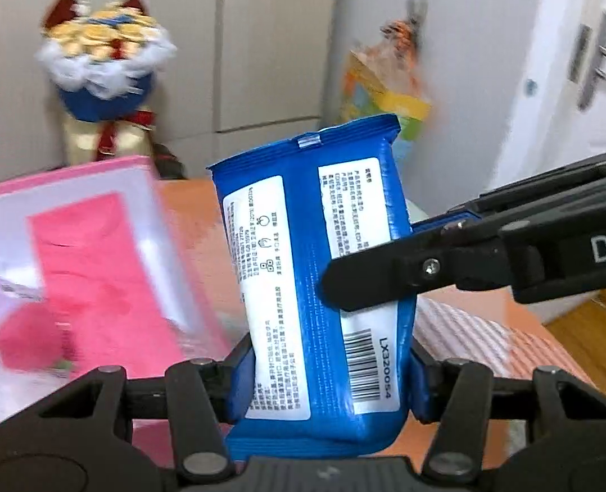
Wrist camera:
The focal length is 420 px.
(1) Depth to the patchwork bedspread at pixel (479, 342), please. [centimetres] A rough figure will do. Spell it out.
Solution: forty centimetres
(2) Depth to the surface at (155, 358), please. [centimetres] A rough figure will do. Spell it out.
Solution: thirty centimetres
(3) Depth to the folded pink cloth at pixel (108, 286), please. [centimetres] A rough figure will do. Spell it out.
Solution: thirty-one centimetres
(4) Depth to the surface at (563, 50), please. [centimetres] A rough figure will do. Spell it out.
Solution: sixty-four centimetres
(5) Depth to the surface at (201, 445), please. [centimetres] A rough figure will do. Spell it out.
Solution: seven centimetres
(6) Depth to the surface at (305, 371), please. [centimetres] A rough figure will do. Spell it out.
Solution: fourteen centimetres
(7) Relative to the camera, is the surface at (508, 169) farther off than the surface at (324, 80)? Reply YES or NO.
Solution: NO
